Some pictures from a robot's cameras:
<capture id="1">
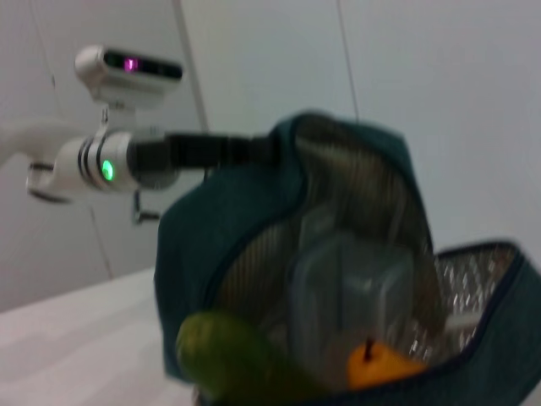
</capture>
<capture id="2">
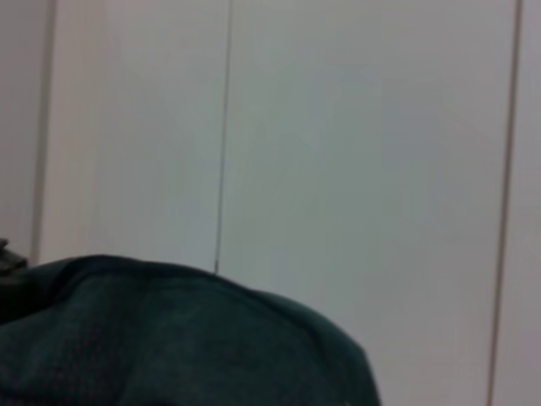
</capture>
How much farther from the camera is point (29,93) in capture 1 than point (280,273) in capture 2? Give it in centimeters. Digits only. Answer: 63.0
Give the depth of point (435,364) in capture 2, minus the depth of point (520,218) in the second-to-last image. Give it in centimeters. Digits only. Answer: -11.3
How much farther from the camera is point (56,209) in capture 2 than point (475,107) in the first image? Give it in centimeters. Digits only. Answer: 53.2
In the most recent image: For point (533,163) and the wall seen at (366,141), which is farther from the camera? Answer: wall seen at (366,141)
